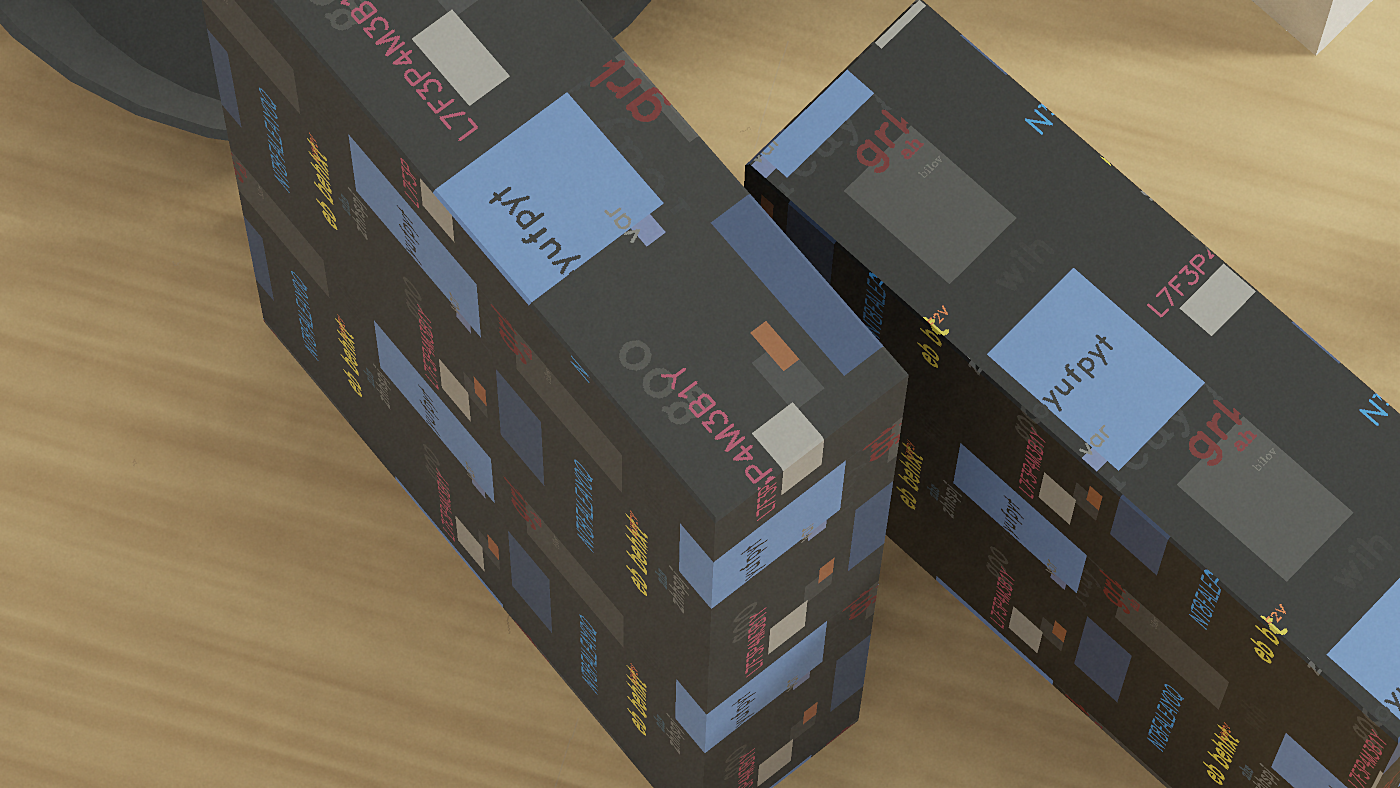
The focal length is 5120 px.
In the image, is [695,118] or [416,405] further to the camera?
[695,118]

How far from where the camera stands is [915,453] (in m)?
1.33

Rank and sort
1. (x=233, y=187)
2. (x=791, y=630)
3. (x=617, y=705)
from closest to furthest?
1. (x=791, y=630)
2. (x=617, y=705)
3. (x=233, y=187)

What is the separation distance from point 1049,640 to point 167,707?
240mm

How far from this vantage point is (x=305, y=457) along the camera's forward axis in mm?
1414

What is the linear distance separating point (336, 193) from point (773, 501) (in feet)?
0.52

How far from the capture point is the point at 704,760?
1299mm

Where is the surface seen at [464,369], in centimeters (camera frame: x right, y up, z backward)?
(-5.7, 0.6, -123.9)

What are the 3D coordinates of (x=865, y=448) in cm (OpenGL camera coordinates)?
(3.7, -1.2, -115.8)

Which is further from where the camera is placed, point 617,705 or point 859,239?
point 617,705

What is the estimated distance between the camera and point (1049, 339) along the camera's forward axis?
1246 mm

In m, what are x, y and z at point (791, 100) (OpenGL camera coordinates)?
(0.026, 0.083, -1.452)

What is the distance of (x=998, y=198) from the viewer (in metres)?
1.26

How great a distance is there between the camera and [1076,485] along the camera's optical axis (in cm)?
125.2

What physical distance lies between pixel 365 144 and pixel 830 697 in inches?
9.64

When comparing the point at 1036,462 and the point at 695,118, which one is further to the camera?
the point at 695,118

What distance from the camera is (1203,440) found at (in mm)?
1238

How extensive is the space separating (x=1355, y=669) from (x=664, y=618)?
6.51 inches

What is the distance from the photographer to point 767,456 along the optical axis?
112.4cm

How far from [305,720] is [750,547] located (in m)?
0.27

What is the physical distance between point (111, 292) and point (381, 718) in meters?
0.15

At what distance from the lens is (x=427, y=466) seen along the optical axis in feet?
4.46

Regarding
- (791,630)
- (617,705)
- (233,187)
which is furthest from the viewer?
(233,187)
